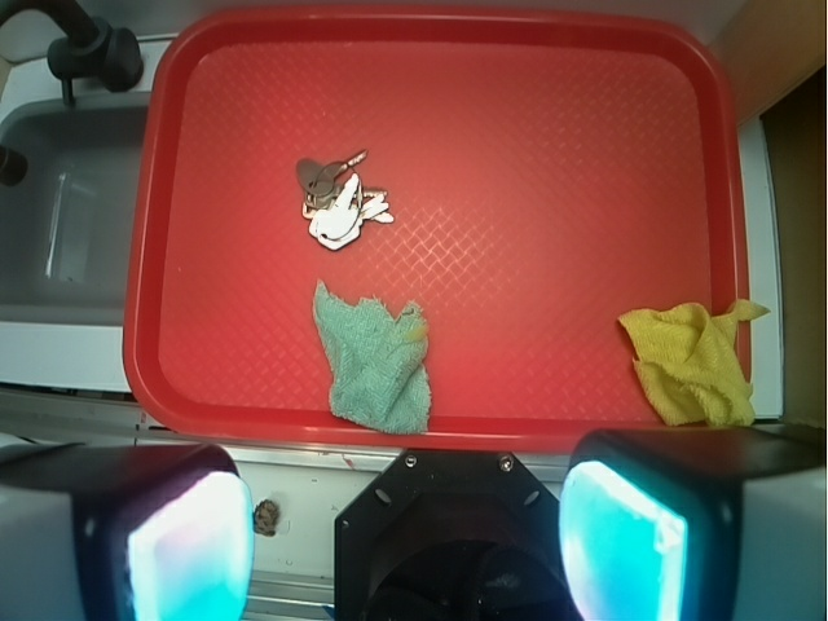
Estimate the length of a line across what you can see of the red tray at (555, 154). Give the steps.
Actual span ≈ 41.0 cm
Edges: (136, 218), (745, 237)
Span in the image = √((745 - 136)² + (237 - 218)²) = 609 px
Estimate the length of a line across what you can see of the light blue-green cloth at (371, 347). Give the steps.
Actual span ≈ 8.1 cm
Edges: (369, 299), (376, 429)
Span in the image = √((376 - 369)² + (429 - 299)²) = 130 px
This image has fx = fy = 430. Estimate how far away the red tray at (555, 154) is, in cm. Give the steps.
Depth = focal length · actual span / span in the image = 430 · 41.0 / 609 = 28.9 cm
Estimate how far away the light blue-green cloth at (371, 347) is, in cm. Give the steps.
Depth = focal length · actual span / span in the image = 430 · 8.1 / 130 = 26.8 cm
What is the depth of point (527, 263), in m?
0.281
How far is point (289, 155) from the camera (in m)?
0.289
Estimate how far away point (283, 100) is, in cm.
29.3
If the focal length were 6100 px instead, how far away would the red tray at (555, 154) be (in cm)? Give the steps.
Depth = focal length · actual span / span in the image = 6100 · 41.0 / 609 = 410.7 cm
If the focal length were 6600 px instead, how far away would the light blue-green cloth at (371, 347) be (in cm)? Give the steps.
Depth = focal length · actual span / span in the image = 6600 · 8.1 / 130 = 411.2 cm
